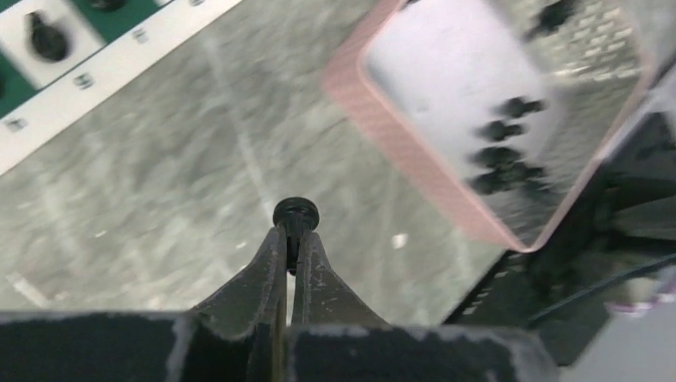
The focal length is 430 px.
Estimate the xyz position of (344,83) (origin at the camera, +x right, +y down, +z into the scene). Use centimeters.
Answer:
(0.3, -6.0, 24.2)

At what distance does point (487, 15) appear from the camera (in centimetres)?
31.0

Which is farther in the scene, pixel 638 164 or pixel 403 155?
pixel 638 164

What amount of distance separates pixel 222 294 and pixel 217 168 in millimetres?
166

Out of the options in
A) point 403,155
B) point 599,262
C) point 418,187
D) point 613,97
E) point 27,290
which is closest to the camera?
point 27,290

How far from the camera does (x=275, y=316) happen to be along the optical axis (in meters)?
0.078

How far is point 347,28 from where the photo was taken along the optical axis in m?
0.269

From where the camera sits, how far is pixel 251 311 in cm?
7.9

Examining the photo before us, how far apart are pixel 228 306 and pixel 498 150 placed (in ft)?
0.904

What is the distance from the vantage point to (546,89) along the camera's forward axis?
13.40 inches

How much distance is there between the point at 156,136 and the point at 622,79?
32.9 cm

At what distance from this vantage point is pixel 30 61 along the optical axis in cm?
20.1

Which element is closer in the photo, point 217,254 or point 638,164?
point 217,254

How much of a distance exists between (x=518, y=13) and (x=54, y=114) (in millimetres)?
310

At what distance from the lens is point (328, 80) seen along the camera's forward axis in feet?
0.840

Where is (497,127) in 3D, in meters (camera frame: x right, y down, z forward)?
(0.114, -0.045, 0.315)

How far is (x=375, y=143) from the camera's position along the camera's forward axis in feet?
0.927

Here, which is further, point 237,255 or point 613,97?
point 613,97

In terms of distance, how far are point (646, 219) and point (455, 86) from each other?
16.2 cm

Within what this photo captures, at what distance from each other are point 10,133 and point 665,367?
57.2 centimetres

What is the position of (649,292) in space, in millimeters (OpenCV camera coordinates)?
(286, 93, 409)

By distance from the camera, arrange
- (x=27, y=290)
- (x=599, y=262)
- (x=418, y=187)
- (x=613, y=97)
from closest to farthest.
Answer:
(x=27, y=290)
(x=418, y=187)
(x=613, y=97)
(x=599, y=262)

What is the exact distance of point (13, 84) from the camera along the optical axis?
0.199 m
